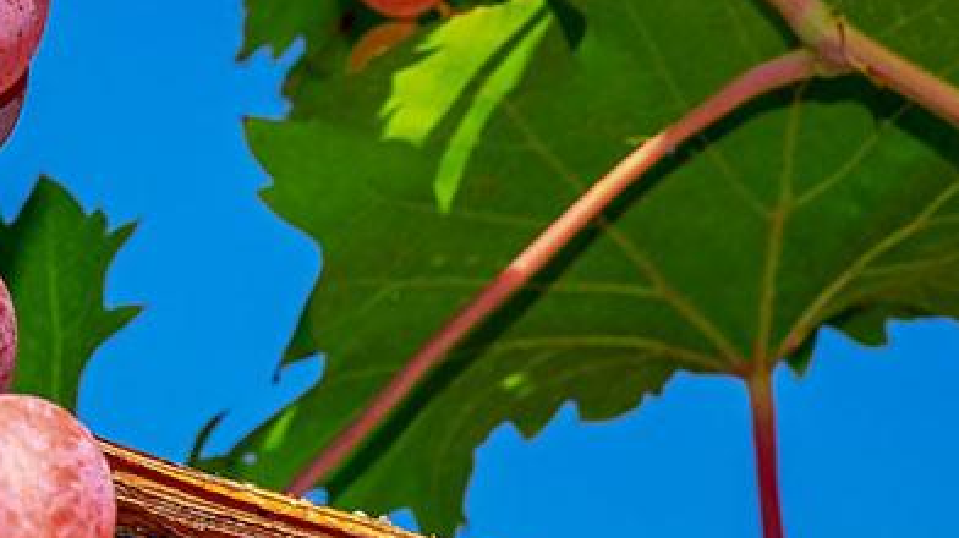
Q1. How far does the camera sit from the red stem seen at [546, 253]? Answer in centimetres. Just the number.
A1. 56.6

Q2. If I'm looking through this camera, how far away is the spot at [40, 270]? Answer in centimetres. Just the number.
A2. 61.0

Q3. How distant is the red stem seen at [546, 253] from the spot at [382, 216]? Answer in centimetres. Just the number.
A3. 6.0

